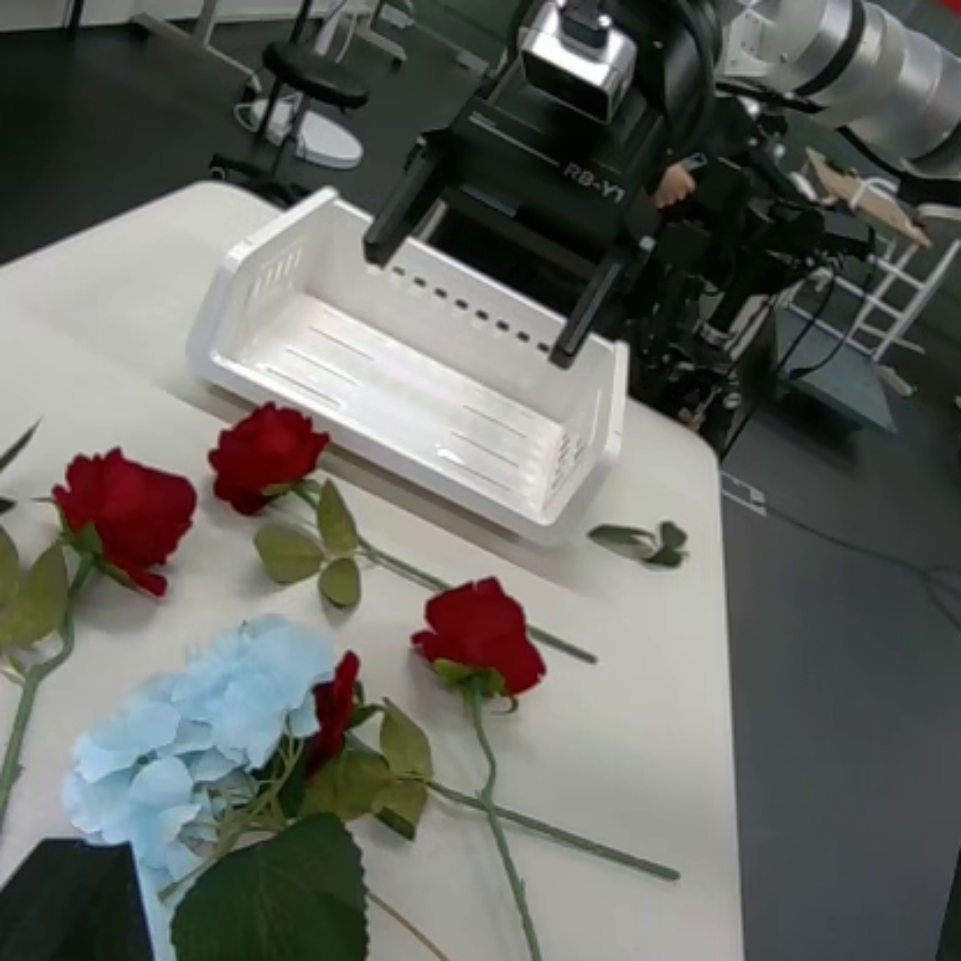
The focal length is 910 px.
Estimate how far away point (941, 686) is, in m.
2.509
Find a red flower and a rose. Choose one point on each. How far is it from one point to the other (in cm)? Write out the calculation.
Red flower: at (137, 517), depth ≈ 54.9 cm
Rose: at (468, 631), depth ≈ 60.8 cm
Gap across the image ≈ 21.2 cm
Depth gap = 60.8 − 54.9 = 5.9 cm
Total distance = √(gap across the image² + depth gap²) = √(21.2² + 5.9²) = 22.0 cm
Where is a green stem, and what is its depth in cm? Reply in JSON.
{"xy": [473, 693], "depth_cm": 61.9}
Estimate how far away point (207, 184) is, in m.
1.106
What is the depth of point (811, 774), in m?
1.961
